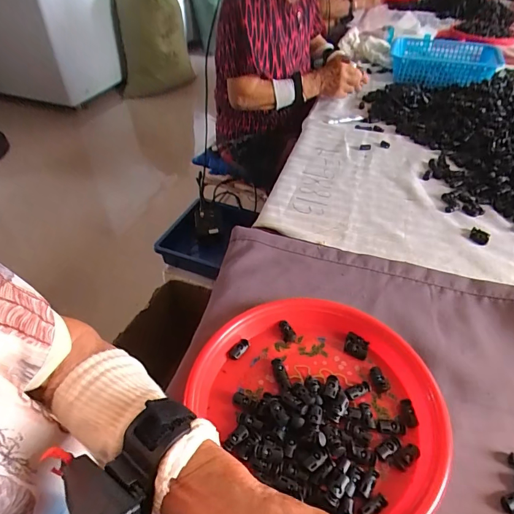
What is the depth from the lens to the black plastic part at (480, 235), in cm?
60.8
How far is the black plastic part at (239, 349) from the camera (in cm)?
44.9
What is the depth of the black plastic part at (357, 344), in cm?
45.4
